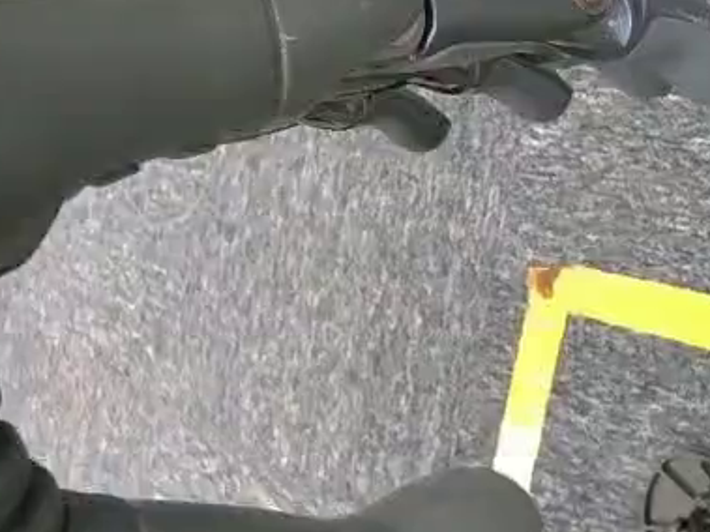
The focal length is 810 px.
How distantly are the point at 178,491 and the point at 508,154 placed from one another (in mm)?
658

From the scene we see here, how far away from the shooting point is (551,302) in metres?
0.712

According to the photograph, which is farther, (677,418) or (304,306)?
(304,306)

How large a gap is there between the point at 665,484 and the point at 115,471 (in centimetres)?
85.6

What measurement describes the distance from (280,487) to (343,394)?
6.20 inches

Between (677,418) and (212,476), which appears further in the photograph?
(212,476)

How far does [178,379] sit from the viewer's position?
3.711ft

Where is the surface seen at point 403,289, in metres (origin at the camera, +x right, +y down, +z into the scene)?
(0.053, 0.024, 0.846)

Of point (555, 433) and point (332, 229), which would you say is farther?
point (332, 229)

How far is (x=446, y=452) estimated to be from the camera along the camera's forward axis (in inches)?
31.36

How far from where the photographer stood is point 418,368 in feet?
2.712

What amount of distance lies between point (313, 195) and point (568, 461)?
1.419ft

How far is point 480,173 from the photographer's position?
0.779m

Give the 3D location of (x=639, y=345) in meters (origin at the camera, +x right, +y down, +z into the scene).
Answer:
(0.238, 0.067, 0.645)

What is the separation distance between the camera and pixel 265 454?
999 millimetres

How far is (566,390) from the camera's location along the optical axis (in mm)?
697

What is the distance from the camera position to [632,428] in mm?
646

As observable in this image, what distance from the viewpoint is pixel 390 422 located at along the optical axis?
0.853m

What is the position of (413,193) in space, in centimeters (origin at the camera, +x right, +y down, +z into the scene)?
(6.2, -7.5, 84.2)

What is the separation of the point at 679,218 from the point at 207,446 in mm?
693

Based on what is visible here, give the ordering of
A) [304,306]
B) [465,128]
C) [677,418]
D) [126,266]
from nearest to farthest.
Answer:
[677,418]
[465,128]
[304,306]
[126,266]

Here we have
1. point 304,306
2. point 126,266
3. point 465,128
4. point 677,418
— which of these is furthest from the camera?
point 126,266

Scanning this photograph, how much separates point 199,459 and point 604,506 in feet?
1.941
